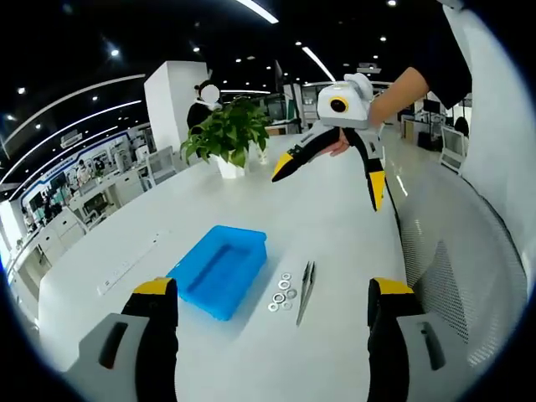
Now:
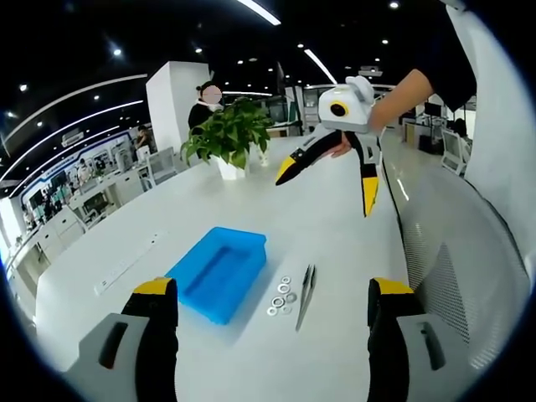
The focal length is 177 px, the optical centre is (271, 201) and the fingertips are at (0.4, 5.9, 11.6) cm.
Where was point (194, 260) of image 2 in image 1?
[196, 257]
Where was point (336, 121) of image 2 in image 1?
[335, 118]
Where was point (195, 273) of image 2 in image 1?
[198, 270]
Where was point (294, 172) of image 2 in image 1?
[291, 168]
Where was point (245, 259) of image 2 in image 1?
[246, 256]
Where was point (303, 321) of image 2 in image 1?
[303, 315]
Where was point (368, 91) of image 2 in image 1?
[368, 88]
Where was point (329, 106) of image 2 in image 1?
[329, 102]
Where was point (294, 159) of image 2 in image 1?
[291, 155]
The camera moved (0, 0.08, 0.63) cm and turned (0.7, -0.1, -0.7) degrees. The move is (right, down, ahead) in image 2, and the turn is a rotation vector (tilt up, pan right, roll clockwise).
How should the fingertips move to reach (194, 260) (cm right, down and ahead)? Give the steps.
Match in image 1: (196, 257)
Lens distortion: too large to triangulate
Estimated depth ≈ 29.1 cm
Right of the camera ≈ -14.1 cm
Down from the camera ≈ 10.8 cm
From the fingertips = (right, down, depth) - fingertips = (-14.1, 10.8, 29.1) - (0.4, 5.9, 11.6) = (-14.5, 4.9, 17.5) cm
Between the fingers? no
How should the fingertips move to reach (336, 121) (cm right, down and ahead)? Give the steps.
Match in image 1: (335, 118)
Lens distortion: too large to triangulate
Estimated depth ≈ 23.3 cm
Right of the camera ≈ 9.7 cm
Down from the camera ≈ -11.9 cm
From the fingertips = (right, down, depth) - fingertips = (9.7, -11.9, 23.3) - (0.4, 5.9, 11.6) = (9.3, -17.8, 11.7) cm
Between the fingers? no
